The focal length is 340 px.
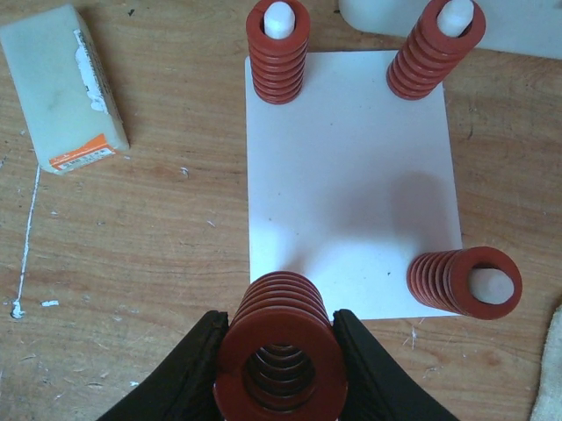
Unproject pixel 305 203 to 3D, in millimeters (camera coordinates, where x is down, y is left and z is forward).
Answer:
(-3, -15, 195)

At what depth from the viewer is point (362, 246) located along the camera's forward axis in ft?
0.63

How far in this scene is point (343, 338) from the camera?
0.08 meters

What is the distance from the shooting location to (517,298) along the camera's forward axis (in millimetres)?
135

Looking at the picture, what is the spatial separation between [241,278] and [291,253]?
36 mm

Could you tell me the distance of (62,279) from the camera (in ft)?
0.66

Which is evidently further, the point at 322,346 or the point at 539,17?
the point at 539,17

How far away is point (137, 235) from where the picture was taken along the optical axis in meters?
0.21

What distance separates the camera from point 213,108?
21.9 centimetres

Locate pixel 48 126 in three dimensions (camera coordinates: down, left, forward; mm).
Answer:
(-48, 134, 197)

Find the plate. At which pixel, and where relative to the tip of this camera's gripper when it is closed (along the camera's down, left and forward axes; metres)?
(351, 202), offset (-0.037, -0.041, 0.100)

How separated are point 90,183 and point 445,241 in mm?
215

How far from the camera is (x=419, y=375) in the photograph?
194 millimetres

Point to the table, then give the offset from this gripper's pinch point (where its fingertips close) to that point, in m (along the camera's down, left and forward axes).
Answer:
(132, 263), offset (0.000, 0.088, 0.108)

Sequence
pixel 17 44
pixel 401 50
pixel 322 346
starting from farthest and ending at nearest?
pixel 17 44
pixel 401 50
pixel 322 346

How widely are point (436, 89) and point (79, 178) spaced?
0.23 meters

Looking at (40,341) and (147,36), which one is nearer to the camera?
(40,341)

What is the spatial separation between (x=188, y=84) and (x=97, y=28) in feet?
0.25

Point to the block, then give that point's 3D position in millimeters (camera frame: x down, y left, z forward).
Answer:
[61,83], at (-75, 129, 201)

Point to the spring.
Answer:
(279, 351)

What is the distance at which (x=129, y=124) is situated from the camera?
0.711ft
